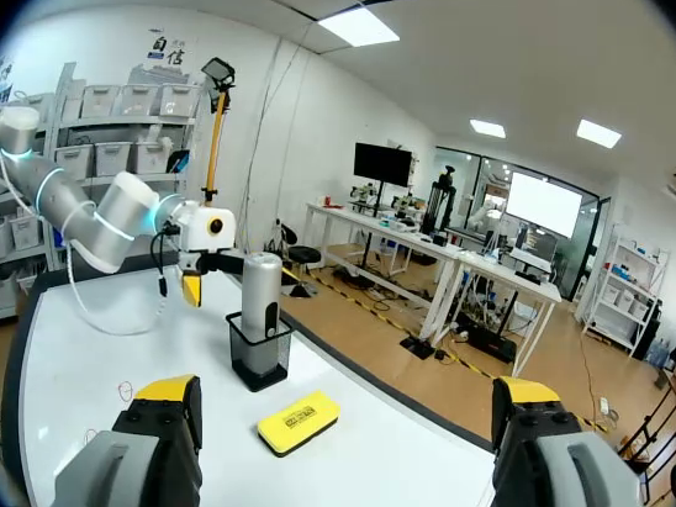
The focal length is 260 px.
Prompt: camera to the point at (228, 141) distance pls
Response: About 2.17 metres.

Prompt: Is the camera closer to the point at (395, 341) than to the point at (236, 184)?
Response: Yes.

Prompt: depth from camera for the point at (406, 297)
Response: About 2.61 metres.

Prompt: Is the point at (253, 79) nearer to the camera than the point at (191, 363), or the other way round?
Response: The point at (191, 363).

